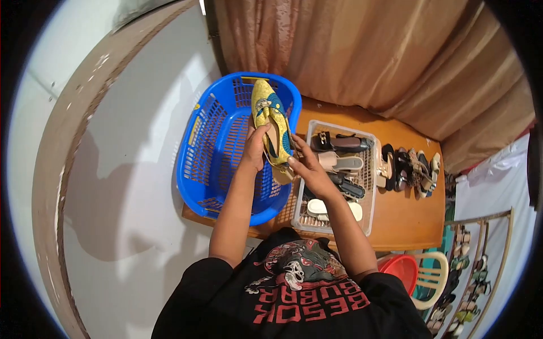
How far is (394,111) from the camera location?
75.4cm

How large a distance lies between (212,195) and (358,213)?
0.613 meters

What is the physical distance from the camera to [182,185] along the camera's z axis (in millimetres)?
533

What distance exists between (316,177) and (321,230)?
32.3 centimetres

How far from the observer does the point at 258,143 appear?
398 millimetres

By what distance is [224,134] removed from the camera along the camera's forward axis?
807 mm

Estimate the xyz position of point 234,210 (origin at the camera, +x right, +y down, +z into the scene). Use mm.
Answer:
(-95, 100, 387)

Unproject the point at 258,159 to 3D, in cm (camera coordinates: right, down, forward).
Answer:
(-4.1, -1.8, 40.9)

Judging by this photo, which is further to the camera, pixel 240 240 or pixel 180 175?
pixel 180 175

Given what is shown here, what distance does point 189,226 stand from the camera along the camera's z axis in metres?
0.859

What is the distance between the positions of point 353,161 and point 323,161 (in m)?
0.131

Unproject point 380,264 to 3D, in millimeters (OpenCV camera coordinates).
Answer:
(638, 597, 800)

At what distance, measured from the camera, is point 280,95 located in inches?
27.19

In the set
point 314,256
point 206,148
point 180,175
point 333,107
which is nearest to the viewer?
point 314,256

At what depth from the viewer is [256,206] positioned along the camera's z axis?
76.2cm

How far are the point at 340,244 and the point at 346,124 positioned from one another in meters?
0.700

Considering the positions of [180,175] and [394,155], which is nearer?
[180,175]

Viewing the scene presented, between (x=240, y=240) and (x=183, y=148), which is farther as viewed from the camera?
(x=183, y=148)

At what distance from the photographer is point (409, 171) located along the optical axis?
748 millimetres

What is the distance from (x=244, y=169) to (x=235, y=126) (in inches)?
19.56

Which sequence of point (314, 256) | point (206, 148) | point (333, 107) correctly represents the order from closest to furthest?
point (314, 256) → point (206, 148) → point (333, 107)

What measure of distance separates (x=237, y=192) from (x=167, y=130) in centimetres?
40.9

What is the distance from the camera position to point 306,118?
0.900 m
